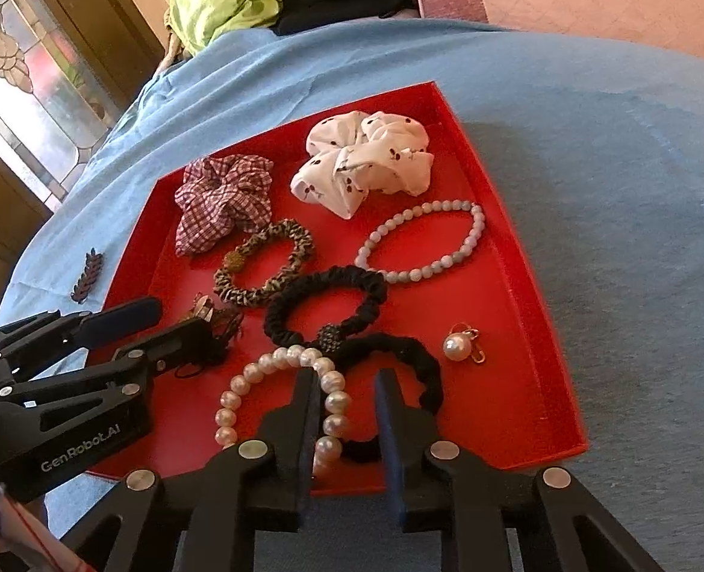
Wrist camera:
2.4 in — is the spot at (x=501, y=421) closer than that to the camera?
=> No
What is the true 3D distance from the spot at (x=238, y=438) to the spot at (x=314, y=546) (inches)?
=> 2.5 in
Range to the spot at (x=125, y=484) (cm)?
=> 6.0 cm
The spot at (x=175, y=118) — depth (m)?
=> 0.415 m
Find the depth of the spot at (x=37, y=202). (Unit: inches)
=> 27.1 in
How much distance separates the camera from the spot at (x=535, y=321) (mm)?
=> 127 mm
